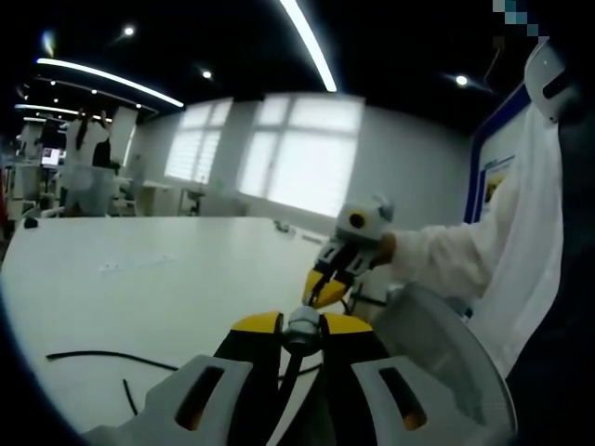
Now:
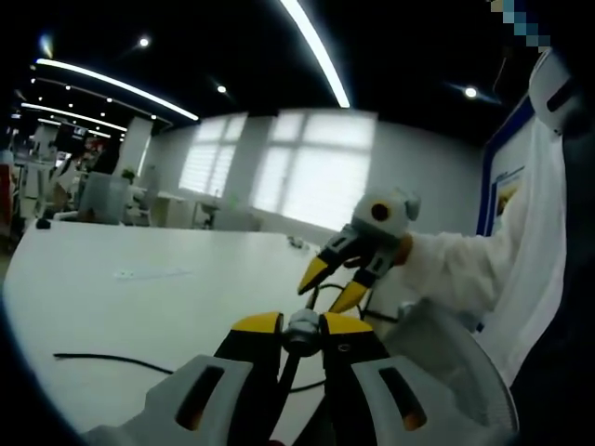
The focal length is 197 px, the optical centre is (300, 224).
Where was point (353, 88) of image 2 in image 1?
[341, 73]
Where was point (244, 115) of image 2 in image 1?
[230, 100]
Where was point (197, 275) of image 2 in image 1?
[184, 263]
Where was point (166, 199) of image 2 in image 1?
[152, 188]
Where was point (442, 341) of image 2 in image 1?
[430, 326]
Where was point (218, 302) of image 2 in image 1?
[205, 289]
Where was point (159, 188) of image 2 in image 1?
[145, 177]
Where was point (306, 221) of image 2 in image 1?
[292, 205]
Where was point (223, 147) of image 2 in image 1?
[208, 133]
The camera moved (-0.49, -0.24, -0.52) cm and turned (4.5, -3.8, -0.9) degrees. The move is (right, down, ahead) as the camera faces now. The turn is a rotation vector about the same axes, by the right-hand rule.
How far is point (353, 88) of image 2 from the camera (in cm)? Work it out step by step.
In image 1: (341, 73)
Lens distortion: too large to triangulate
Estimated depth ≈ 212.3 cm
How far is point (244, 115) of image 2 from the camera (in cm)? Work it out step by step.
In image 1: (230, 100)
Lens distortion: too large to triangulate
Estimated depth ≈ 306.4 cm
